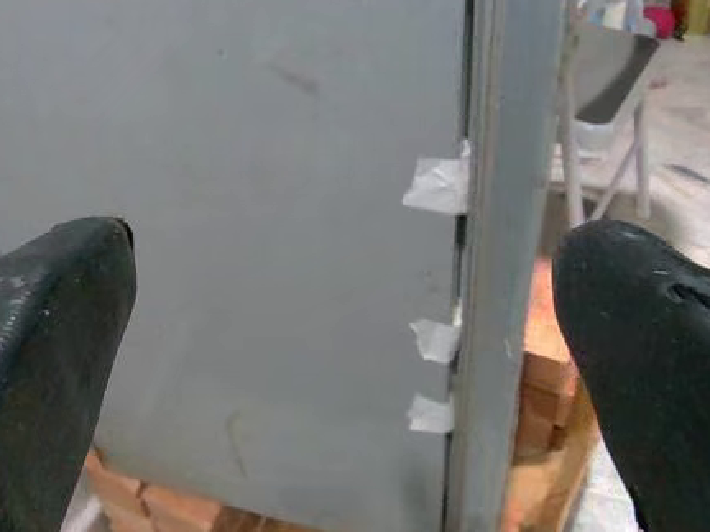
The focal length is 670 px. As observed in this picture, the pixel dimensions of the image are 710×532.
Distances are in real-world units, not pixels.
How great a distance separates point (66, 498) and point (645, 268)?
2.88 inches

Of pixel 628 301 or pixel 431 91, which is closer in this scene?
pixel 628 301

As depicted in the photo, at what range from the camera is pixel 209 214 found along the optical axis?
44.9 cm

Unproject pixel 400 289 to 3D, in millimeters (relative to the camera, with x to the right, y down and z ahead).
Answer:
(28, 15, 442)

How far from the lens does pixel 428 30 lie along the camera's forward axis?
322mm

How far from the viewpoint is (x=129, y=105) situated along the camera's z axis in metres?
0.411

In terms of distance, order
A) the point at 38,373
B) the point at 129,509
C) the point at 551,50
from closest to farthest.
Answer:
1. the point at 38,373
2. the point at 551,50
3. the point at 129,509

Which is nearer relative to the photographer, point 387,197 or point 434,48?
point 434,48

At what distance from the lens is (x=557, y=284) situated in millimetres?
102

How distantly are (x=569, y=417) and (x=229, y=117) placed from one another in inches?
29.33

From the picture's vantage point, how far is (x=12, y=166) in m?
0.488

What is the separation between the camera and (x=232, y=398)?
0.592 meters

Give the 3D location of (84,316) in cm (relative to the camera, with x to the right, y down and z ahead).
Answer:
(-3.3, 0.6, 8.0)

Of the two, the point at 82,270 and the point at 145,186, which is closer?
the point at 82,270

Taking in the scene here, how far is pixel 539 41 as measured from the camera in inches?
12.60

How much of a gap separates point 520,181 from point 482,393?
182 mm

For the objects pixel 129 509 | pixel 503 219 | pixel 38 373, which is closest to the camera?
pixel 38 373

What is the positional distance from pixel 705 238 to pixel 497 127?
1.183m

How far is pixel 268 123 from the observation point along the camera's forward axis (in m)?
0.387

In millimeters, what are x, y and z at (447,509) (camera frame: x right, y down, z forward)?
(80, 214, 618)

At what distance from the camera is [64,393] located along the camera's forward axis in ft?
0.243

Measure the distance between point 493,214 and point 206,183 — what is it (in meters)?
0.183

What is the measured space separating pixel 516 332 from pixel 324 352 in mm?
140
